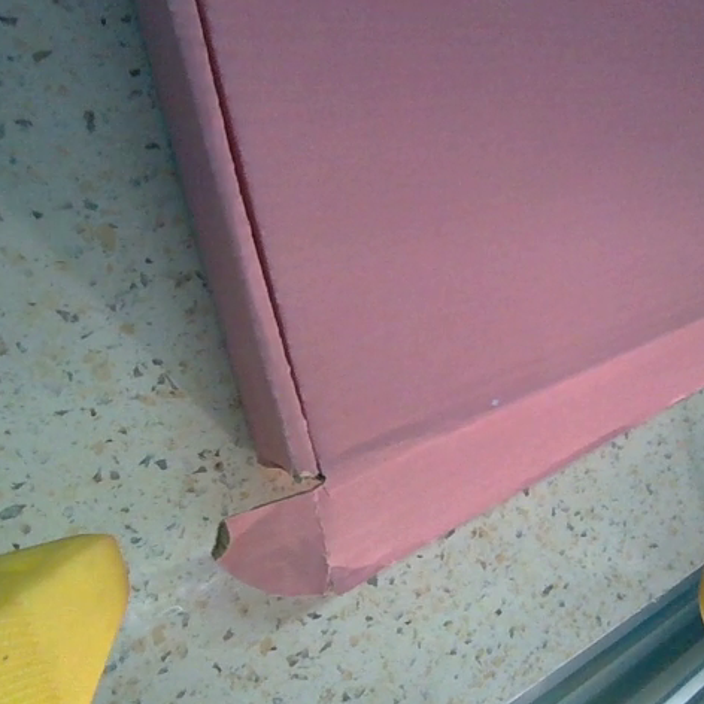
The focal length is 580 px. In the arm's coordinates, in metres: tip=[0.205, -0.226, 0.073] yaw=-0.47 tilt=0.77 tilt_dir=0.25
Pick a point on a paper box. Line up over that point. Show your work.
Paper box: at (470, 209)
Spot straight below the gripper: (312, 520)
Error right in the image ≈ 0.041 m
Error up in the image ≈ 0.071 m
Image right, in the arm's axes = (cos(yaw), sin(yaw)) = (cos(-0.47), sin(-0.47)) = (0.892, -0.453)
Image up, in the arm's axes = (-sin(yaw), cos(yaw)) = (0.453, 0.892)
Move = error right · image right + error up · image up = 0.041 · (0.892, -0.453) + 0.071 · (0.453, 0.892) = (0.069, 0.045) m
Goal = tip + move = (0.205, -0.226) + (0.069, 0.045) = (0.274, -0.181) m
Distance to move = √(0.069² + 0.045²) = 0.082 m
Lined up to begin with (within 0.02 m)? 0.082 ≥ 0.02, so no
